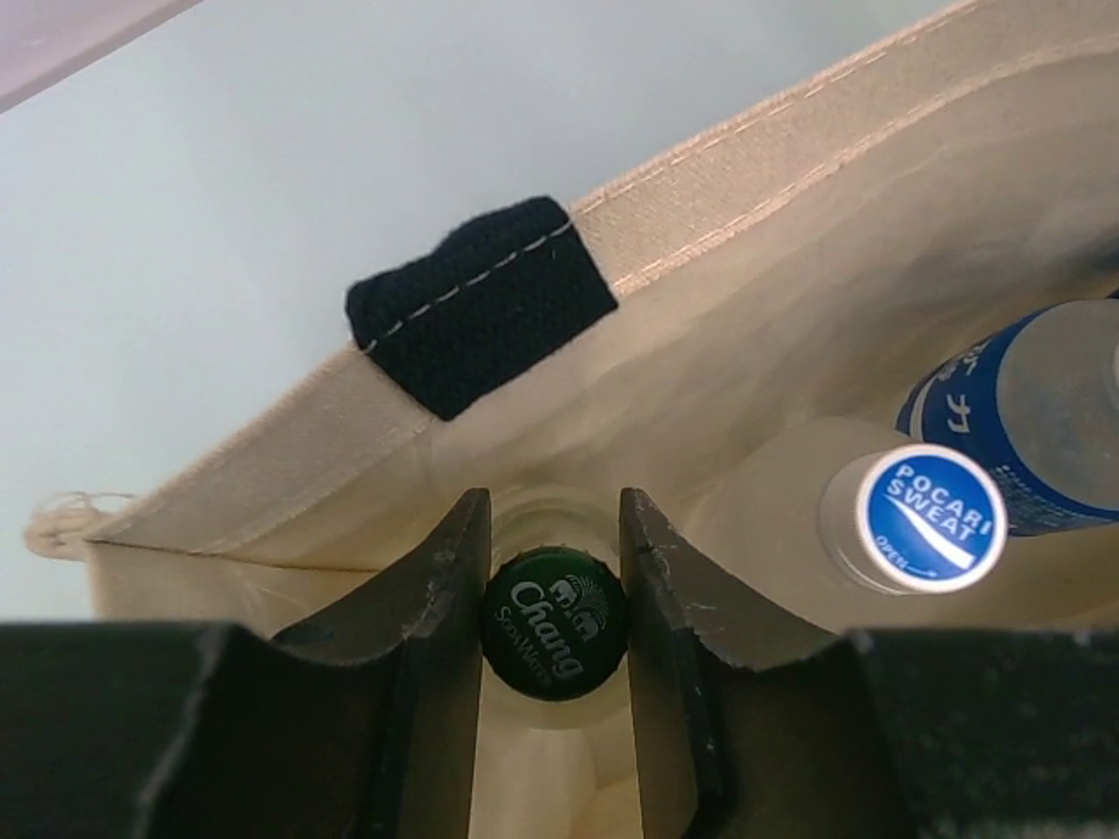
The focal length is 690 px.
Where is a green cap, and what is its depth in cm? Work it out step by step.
Position in the image: (553, 603)
Endpoints: (555, 547), (555, 700)
Size in pixels = 700 - 547 = 153 px
True size ≈ 2.5 cm
Depth = focal length · true size / size in pixels = 690 · 2.5 / 153 = 11.3 cm
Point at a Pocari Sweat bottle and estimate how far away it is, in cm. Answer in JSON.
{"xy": [1027, 401], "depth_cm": 17.4}
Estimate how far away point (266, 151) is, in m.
0.41
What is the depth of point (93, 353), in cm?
38.7
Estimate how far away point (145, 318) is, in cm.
38.9
